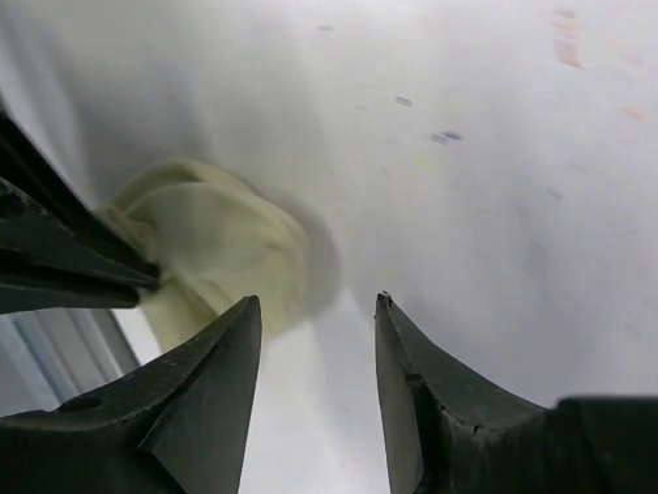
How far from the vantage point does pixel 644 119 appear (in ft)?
0.403

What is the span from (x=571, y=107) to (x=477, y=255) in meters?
0.050

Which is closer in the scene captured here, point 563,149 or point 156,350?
point 563,149

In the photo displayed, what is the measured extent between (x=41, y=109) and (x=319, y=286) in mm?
138

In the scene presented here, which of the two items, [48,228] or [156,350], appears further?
[156,350]

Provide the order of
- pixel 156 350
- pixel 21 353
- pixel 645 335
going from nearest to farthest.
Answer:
pixel 645 335 < pixel 156 350 < pixel 21 353

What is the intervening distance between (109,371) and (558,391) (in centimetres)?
21.9

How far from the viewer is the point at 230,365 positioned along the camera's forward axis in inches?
4.31

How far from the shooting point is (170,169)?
0.190 metres

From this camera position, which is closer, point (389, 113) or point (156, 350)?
point (389, 113)

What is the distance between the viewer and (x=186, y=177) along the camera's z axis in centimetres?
18.8

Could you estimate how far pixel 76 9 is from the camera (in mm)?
182

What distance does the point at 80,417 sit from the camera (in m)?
0.066

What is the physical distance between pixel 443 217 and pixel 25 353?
0.259 metres

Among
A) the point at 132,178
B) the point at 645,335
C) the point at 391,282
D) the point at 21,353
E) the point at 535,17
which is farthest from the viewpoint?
the point at 21,353

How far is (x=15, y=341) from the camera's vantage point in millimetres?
293

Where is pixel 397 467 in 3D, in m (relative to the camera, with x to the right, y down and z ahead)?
(0.013, 0.042, 0.097)

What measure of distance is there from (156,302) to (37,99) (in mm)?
99

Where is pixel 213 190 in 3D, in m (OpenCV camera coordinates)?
(-0.040, -0.020, 0.180)

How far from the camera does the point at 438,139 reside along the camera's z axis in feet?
0.482

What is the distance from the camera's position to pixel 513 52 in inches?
5.09

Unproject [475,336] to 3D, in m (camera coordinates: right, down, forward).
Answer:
(0.048, 0.030, 0.169)

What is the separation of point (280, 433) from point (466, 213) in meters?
0.141
